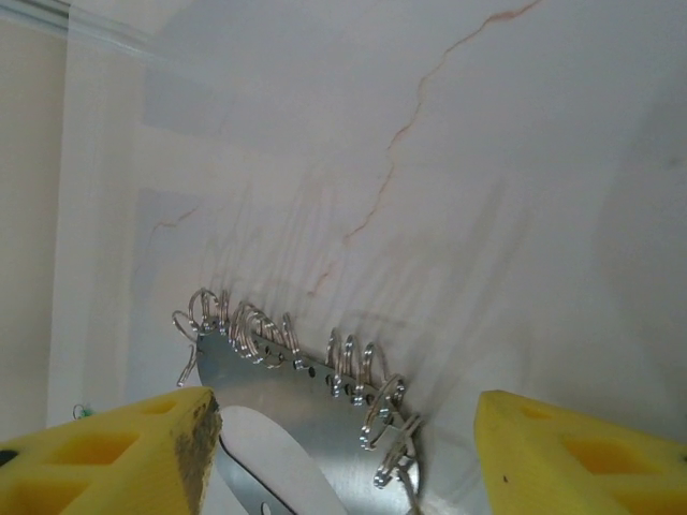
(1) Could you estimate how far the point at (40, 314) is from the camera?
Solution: 25.3 inches
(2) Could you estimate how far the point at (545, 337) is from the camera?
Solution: 3.9 inches
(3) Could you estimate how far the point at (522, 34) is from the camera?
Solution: 4.2 inches
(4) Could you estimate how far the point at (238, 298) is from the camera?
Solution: 8.1 inches
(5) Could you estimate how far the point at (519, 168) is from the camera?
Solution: 4.2 inches
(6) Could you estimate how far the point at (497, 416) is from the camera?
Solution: 3.2 inches
